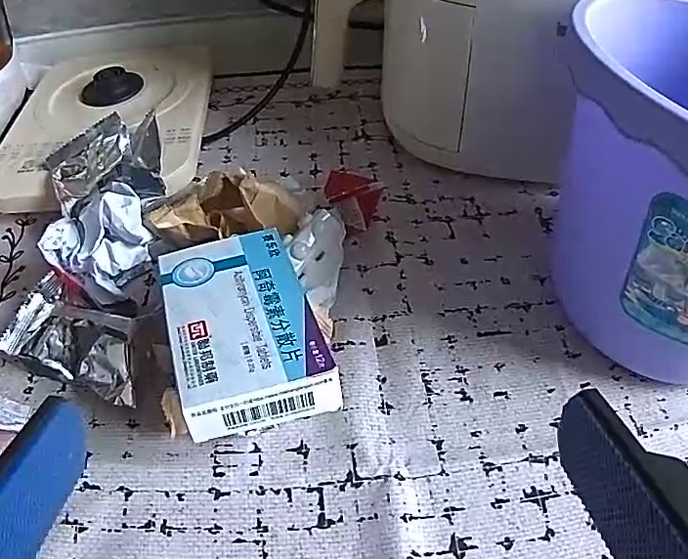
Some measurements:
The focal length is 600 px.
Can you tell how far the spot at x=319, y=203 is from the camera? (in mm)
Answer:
412 mm
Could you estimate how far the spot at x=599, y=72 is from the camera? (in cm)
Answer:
22.2 cm
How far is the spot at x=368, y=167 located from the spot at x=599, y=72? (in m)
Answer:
0.235 m
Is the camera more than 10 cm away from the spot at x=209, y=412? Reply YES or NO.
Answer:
YES
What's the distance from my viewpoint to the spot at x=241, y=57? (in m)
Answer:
0.545 m
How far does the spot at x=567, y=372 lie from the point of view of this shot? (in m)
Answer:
0.314 m
